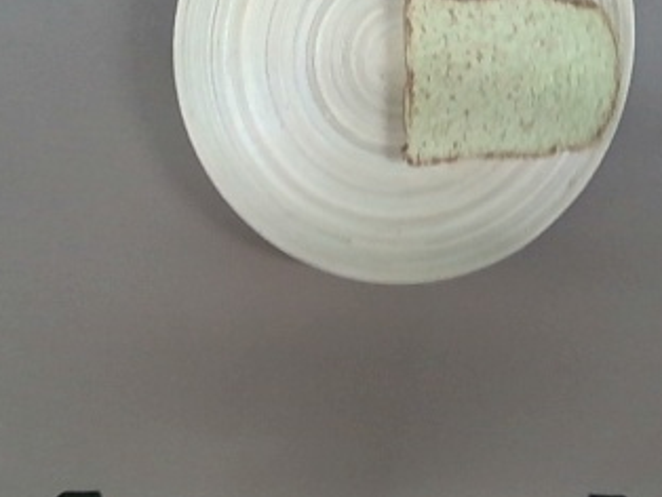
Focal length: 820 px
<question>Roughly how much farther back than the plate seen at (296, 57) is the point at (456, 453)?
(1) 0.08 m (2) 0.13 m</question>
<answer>(2) 0.13 m</answer>
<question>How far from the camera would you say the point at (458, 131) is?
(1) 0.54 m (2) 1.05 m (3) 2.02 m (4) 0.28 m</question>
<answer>(1) 0.54 m</answer>
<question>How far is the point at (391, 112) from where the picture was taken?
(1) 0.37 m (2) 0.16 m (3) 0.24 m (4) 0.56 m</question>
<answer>(4) 0.56 m</answer>
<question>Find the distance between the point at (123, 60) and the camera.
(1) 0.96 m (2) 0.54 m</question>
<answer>(2) 0.54 m</answer>
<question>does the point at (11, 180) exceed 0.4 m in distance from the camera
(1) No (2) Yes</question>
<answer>(2) Yes</answer>
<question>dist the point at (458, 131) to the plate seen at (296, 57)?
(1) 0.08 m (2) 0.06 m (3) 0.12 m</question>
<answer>(3) 0.12 m</answer>
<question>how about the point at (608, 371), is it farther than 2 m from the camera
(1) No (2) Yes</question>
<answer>(1) No</answer>
